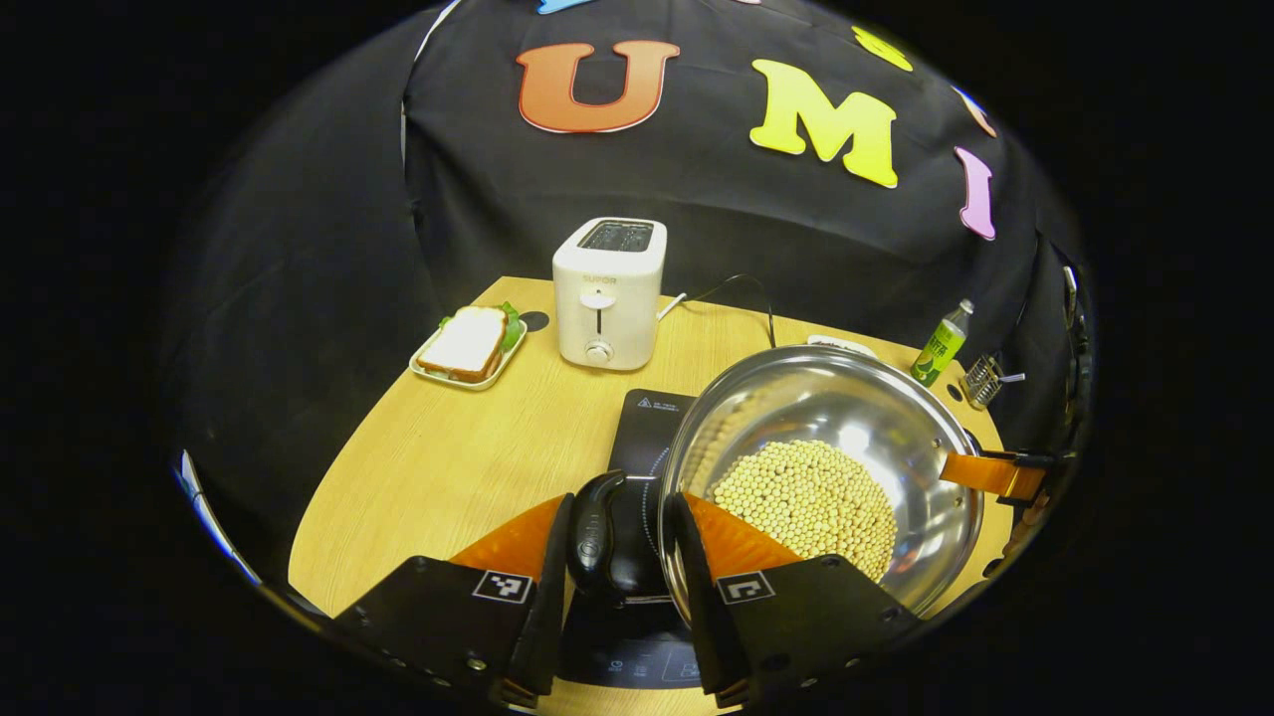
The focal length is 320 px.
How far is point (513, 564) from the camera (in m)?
0.08
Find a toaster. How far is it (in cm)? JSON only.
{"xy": [608, 262], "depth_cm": 30.0}
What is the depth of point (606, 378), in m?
0.38
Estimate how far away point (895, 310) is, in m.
0.55
